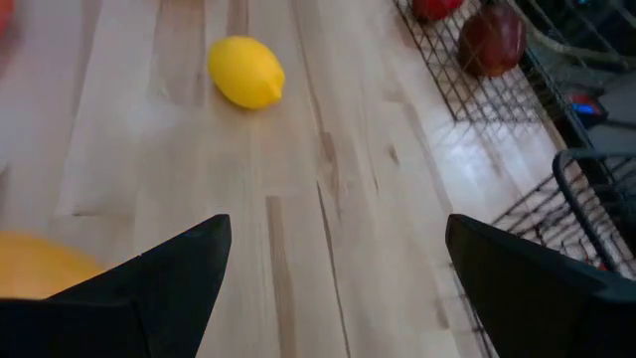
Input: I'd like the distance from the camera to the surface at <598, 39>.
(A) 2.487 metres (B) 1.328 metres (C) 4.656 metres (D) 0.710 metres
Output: A
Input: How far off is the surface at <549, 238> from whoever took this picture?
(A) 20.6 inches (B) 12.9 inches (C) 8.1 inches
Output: B
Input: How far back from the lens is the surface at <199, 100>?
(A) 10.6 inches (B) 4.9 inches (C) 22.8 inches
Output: A
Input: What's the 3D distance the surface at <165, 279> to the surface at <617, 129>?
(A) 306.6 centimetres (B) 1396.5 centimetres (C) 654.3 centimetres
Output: A
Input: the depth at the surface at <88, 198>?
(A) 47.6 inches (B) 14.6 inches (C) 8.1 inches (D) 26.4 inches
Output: C
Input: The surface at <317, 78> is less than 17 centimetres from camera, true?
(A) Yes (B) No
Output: B
